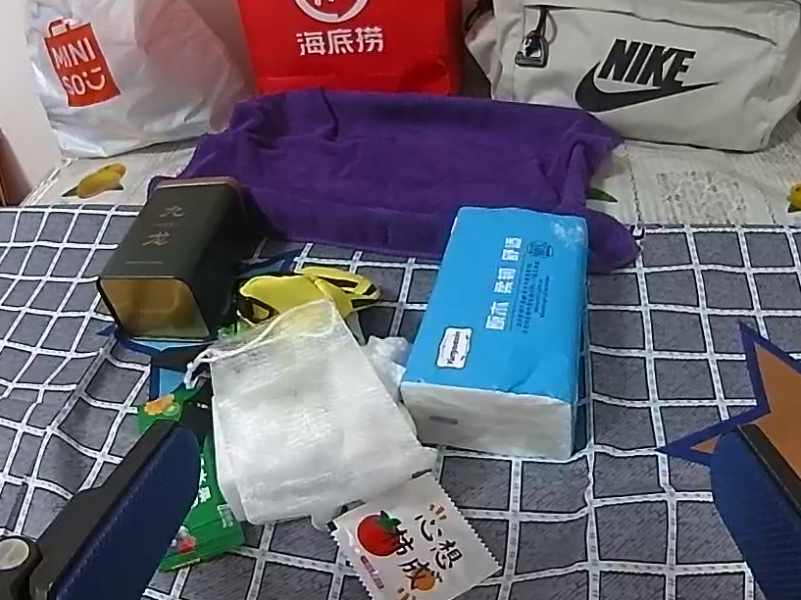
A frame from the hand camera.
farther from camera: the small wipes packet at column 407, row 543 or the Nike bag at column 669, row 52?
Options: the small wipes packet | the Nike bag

the Nike bag

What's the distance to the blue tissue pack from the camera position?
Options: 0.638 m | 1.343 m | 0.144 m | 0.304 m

0.304 m

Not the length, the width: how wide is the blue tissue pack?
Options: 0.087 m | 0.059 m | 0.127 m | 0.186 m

0.087 m

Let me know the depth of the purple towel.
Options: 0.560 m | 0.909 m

0.560 m

